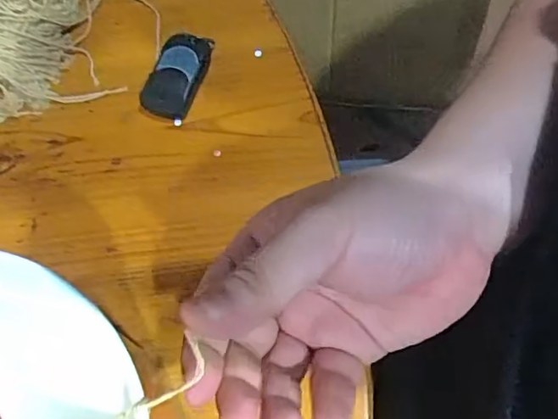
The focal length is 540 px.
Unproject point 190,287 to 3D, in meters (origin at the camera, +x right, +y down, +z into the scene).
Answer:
(-0.055, 0.049, 0.338)

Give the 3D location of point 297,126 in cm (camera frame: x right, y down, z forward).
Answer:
(1.3, -5.7, 37.1)

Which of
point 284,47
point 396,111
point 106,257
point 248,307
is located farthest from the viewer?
point 396,111

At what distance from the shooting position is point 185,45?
38.1 centimetres

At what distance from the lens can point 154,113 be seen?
37.8 centimetres

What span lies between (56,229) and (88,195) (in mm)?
30

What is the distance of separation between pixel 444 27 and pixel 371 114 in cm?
15.1

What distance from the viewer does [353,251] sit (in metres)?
0.207

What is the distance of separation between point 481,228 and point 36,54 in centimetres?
32.6

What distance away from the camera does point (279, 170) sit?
0.362 meters

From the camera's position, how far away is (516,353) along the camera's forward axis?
23.5 centimetres

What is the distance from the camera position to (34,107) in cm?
38.5

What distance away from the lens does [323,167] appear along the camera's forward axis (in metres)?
0.360

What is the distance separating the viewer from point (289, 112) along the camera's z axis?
37.6cm

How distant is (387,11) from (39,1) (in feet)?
1.192

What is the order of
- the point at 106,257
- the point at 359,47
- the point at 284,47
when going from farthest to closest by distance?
the point at 359,47
the point at 284,47
the point at 106,257

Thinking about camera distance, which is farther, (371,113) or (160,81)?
(371,113)

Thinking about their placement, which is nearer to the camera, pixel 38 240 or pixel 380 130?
pixel 38 240

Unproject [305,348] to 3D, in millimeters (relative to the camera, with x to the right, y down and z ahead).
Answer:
(13, 66, 256)

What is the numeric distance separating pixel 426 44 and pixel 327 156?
32.5cm

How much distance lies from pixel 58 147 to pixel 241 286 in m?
0.240

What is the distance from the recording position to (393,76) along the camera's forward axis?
2.165 feet

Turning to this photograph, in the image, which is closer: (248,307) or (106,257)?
(248,307)
